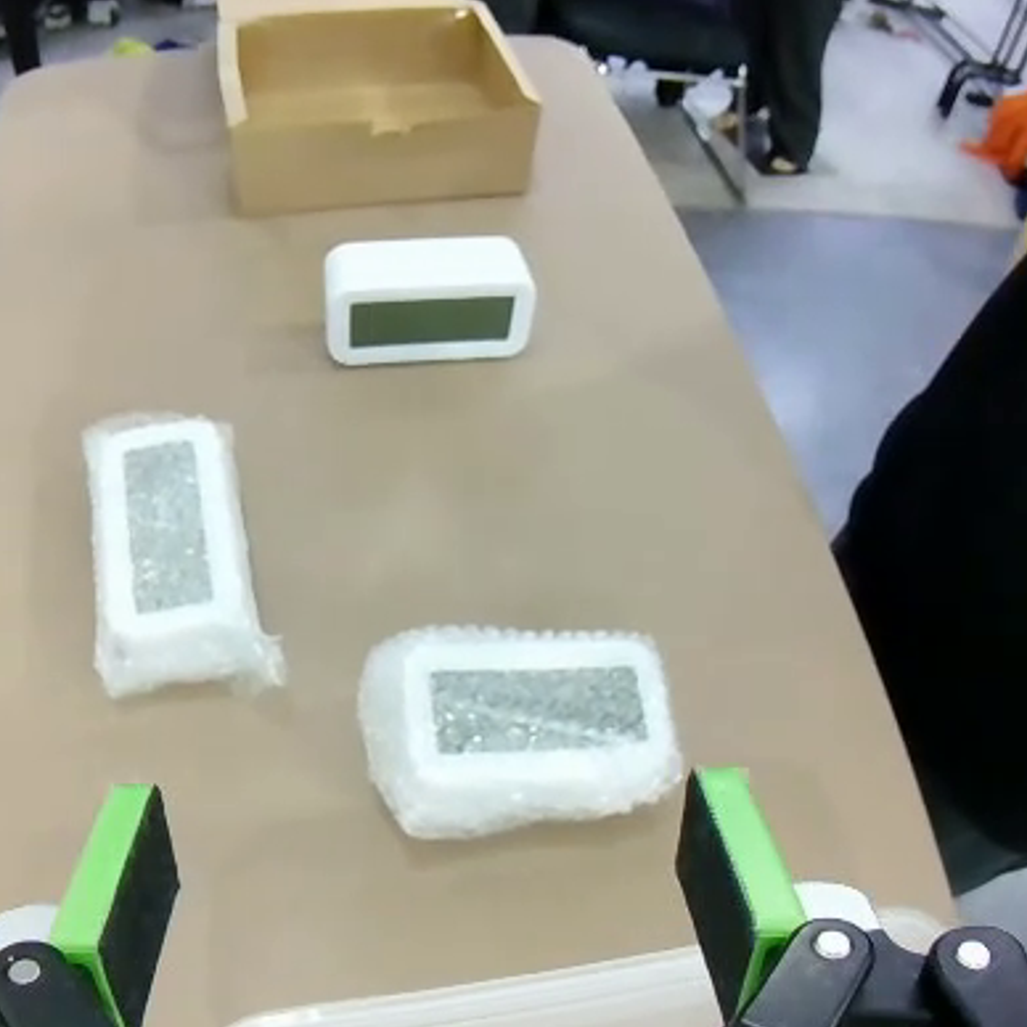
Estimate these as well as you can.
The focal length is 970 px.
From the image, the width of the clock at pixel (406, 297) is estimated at 8.3 centimeters.
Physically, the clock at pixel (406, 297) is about 13.4 centimeters in length.
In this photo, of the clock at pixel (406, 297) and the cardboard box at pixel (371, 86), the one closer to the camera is the clock.
